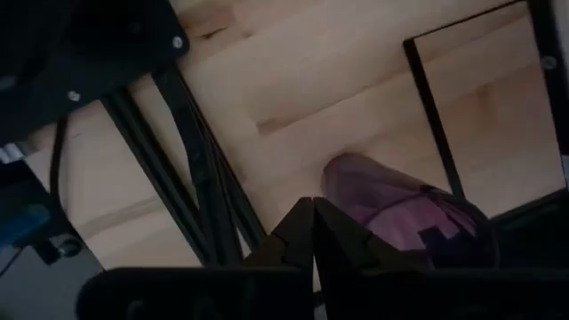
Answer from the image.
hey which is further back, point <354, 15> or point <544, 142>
point <544, 142>
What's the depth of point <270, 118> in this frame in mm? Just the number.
295
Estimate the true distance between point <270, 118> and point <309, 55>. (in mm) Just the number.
73
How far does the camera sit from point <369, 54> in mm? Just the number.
286
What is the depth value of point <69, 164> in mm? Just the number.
290
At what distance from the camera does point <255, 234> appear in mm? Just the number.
309
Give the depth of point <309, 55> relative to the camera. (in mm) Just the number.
282
